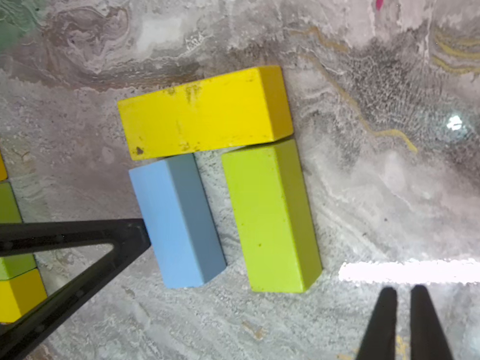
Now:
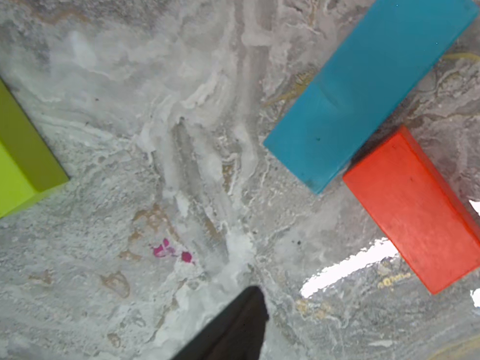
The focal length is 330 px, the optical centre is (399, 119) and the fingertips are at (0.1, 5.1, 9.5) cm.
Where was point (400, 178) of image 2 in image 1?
out of view
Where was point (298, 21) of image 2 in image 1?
out of view
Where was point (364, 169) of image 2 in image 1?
out of view
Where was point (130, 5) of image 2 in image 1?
[470, 155]
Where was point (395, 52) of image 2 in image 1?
out of view
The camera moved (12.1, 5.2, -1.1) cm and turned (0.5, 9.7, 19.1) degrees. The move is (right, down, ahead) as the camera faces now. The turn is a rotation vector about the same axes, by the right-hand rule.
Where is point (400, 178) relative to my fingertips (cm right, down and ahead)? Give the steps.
Same point in image 1: out of view, so can't triangulate
Depth by eye ≈ 12.6 cm
Right of the camera ≈ 0.0 cm
Down from the camera ≈ 2.1 cm
From the fingertips = (right, down, depth) - fingertips = (0.0, 2.1, 12.6) - (0.1, 5.1, 9.5) = (-0.1, -3.0, 3.1) cm
Between the fingers? no
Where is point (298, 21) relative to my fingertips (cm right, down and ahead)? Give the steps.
Same point in image 1: out of view, so can't triangulate
Depth by eye ≈ 13.2 cm
Right of the camera ≈ -4.1 cm
Down from the camera ≈ -3.6 cm
From the fingertips = (right, down, depth) - fingertips = (-4.1, -3.6, 13.2) - (0.1, 5.1, 9.5) = (-4.2, -8.7, 3.7) cm
Between the fingers? no
